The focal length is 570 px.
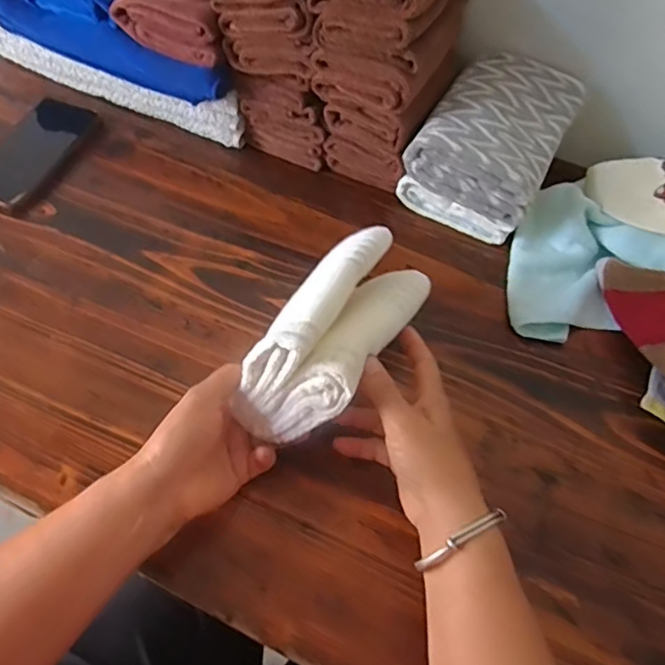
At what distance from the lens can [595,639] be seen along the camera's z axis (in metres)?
0.398

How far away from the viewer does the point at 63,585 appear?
0.339m

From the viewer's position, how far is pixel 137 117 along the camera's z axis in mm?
688

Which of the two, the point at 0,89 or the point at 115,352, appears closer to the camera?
the point at 115,352

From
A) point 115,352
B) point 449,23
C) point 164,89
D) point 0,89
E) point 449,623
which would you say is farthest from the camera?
point 0,89

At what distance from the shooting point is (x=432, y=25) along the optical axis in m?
0.525

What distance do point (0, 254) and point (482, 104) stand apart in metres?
0.503

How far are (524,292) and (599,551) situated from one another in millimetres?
238

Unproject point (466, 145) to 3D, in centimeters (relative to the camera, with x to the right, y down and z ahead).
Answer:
(12.3, -17.3, 52.5)

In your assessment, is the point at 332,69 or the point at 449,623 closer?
the point at 449,623

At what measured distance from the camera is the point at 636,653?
39.1 cm

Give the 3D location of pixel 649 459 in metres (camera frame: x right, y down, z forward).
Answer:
(0.268, 0.107, 0.481)

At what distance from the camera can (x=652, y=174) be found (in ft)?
1.856

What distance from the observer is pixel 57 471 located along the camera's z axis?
0.442m

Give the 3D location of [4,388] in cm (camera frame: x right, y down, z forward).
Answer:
(-27.6, 4.7, 47.8)

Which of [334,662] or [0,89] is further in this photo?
[0,89]

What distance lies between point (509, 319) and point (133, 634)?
0.472 m

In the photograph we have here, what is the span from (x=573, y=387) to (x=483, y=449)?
11.5 cm

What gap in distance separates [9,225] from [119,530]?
14.63 inches

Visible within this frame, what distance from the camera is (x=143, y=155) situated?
0.650 m

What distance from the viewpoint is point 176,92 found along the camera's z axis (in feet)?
2.052

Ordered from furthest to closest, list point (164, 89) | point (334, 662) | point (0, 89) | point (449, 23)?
point (0, 89) > point (164, 89) > point (449, 23) > point (334, 662)

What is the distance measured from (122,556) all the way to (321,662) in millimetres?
151
